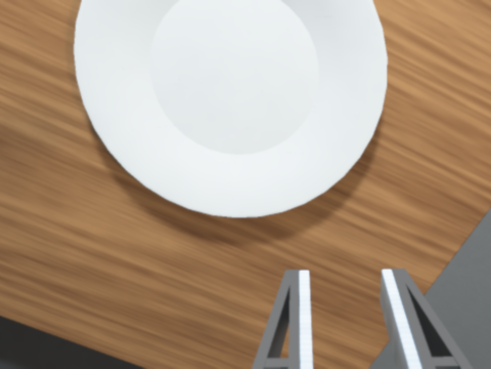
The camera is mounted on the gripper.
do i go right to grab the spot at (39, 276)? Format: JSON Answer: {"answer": false}
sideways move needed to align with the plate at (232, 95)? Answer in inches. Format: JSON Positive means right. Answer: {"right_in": -2.3}
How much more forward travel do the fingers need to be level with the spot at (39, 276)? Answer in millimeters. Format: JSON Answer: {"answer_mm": 259}
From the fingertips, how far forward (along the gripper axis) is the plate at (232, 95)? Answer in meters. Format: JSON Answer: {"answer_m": 0.249}
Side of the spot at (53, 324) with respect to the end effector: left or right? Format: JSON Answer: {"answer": "left"}
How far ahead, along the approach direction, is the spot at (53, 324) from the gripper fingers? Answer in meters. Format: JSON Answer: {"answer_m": 0.259}
